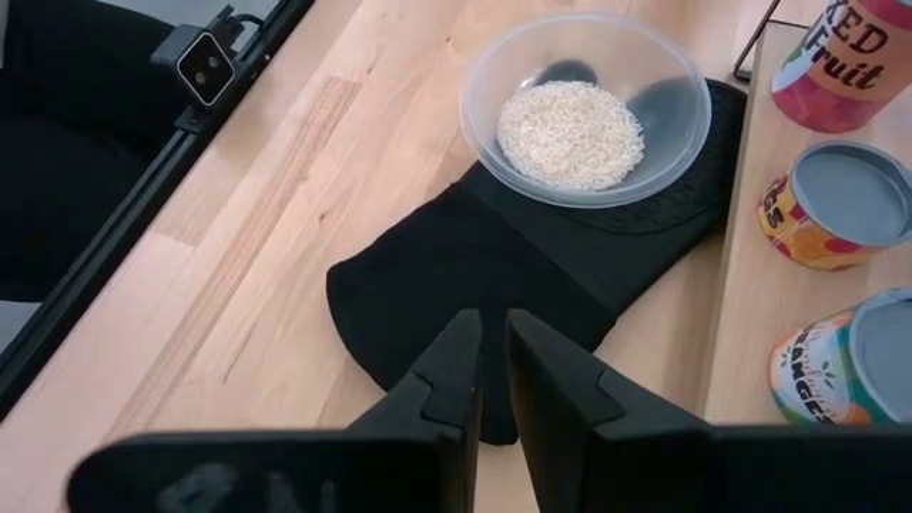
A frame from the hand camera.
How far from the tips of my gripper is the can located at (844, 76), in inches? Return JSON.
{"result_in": 11.4}
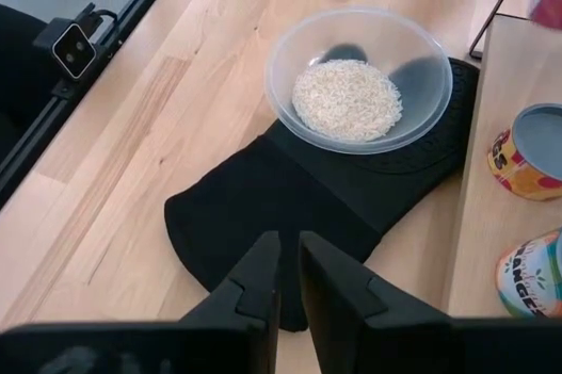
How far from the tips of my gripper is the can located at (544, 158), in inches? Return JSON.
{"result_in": 9.2}
